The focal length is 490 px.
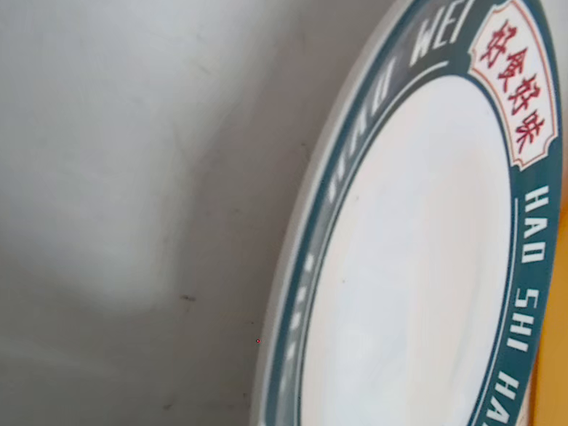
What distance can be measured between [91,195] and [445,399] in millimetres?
152

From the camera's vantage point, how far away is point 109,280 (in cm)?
7.4

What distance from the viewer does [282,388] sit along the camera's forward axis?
79 millimetres

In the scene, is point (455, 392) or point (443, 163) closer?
point (443, 163)

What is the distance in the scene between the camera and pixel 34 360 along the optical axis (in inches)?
2.66

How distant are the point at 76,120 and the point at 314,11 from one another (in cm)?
5.4

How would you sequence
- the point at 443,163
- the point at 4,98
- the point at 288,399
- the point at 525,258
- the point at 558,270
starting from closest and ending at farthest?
the point at 4,98 < the point at 288,399 < the point at 443,163 < the point at 525,258 < the point at 558,270

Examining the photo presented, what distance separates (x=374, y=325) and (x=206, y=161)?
2.64 inches

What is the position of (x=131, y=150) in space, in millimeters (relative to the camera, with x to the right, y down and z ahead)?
(-23, -9, 72)

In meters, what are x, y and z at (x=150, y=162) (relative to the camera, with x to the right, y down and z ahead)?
(-0.021, -0.007, 0.075)

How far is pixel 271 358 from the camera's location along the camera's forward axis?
77 millimetres

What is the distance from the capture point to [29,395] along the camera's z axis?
6.8 centimetres

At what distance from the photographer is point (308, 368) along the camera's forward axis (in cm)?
10.8

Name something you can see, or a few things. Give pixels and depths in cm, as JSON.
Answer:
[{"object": "lettered plate", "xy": [406, 291], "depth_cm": 13.8}]

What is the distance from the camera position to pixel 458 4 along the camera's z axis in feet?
0.381

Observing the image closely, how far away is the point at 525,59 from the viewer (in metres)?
0.158

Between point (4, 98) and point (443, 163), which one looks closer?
point (4, 98)

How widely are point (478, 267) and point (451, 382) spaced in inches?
1.59
